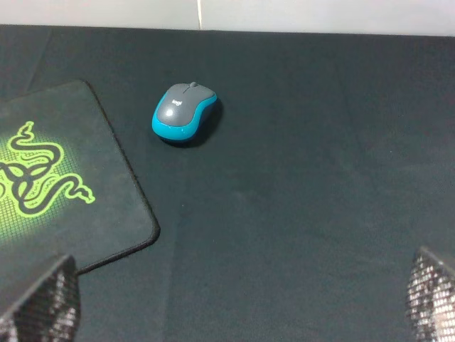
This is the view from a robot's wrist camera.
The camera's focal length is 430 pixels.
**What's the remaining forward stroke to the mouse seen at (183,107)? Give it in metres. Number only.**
0.380

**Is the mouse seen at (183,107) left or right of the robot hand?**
left

